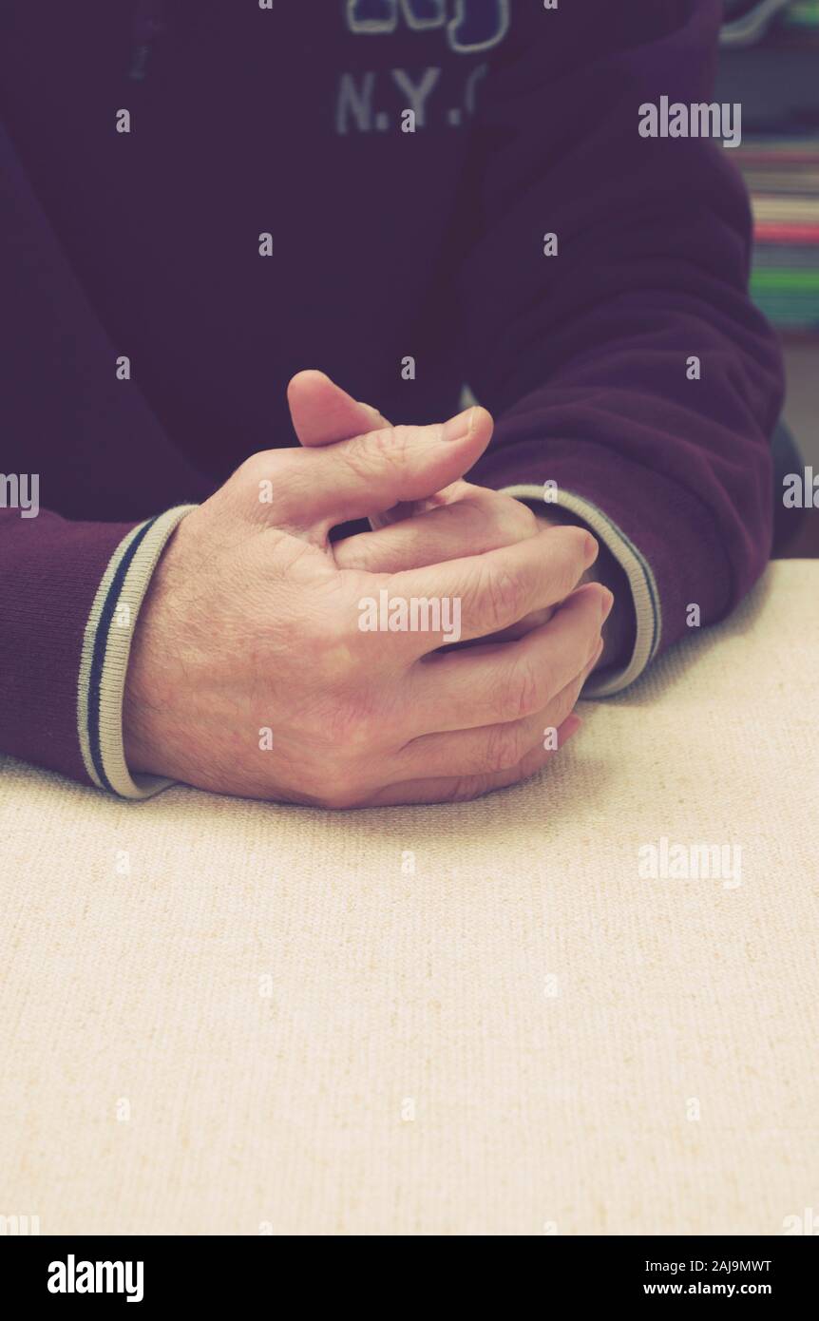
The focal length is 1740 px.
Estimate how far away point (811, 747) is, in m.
0.576
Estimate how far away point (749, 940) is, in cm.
49.1
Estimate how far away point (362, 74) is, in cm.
72.9
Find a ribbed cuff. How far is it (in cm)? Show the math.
Position in the image: (114, 658)
Edge pixels: (98, 788), (141, 524)
Apparent size = √((141 - 98)² + (788 - 524)²) = 267 px
True size ≈ 8.3 cm
Distance = focal length × true size / apparent size = 1740 × 8.3 / 267 = 54.1 cm
